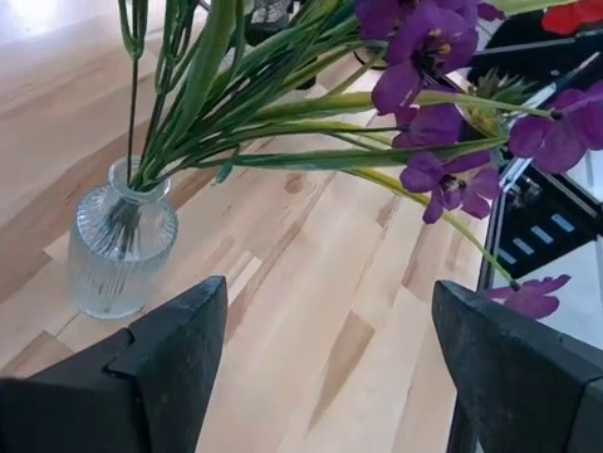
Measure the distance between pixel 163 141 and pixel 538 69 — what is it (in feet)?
2.21

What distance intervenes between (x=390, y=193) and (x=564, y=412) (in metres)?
0.47

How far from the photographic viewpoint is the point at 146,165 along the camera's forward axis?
19.6 centimetres

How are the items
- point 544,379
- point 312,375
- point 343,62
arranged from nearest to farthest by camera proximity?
point 544,379 → point 312,375 → point 343,62

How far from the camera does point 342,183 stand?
0.48m

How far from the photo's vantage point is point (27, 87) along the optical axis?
14.03 inches

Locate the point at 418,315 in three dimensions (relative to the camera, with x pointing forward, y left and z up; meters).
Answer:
(0.425, -0.123, -0.093)

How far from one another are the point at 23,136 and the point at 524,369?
386 millimetres

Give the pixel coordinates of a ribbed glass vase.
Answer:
[121, 246]

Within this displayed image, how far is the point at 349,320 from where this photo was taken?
0.38 metres

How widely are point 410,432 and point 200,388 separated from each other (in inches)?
12.55

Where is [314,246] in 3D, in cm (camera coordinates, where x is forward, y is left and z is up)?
(41.1, -1.3, -2.0)

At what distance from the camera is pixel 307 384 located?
327 millimetres

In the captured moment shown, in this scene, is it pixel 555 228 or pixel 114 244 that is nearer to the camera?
pixel 114 244

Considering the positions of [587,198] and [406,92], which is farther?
[587,198]

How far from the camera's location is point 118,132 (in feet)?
1.23

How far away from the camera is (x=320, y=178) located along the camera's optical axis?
47.0cm

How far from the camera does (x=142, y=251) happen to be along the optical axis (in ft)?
0.78
